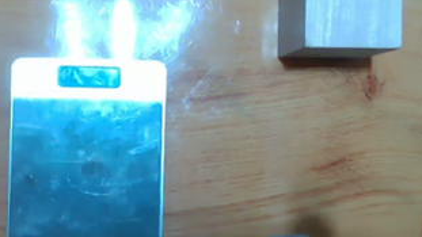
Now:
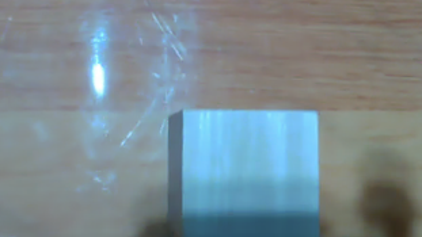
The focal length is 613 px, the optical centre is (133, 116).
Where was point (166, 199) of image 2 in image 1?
[276, 33]
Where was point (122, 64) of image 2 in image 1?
out of view
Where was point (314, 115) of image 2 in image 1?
out of view
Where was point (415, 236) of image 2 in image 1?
out of view
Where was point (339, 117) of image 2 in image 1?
out of view
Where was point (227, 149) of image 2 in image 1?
out of view
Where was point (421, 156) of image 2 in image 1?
out of view
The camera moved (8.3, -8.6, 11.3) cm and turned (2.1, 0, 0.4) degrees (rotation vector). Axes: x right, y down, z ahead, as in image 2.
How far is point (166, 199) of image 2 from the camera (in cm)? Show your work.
In image 1: (276, 33)
Lens distortion: small
Corrected for the turn = (276, 33) rotated by (-2.1, 0, -0.4) degrees = (275, 55)
Parallax in y = 55 - 199 = -144 px
Pixels from centre = 55 - 116 = -61 px
Depth = (focal length · move down - pixels from centre · move ahead) / parallax = (613 · (-8.6) - (-61) · 11.3) / (-144) = (-5271.8 - (-689.3)) / (-144) = -4582.5 / (-144) = 31.8 cm
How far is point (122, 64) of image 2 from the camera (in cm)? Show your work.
In image 1: out of view, so can't triangulate
Estimated depth ≈ 32.2 cm
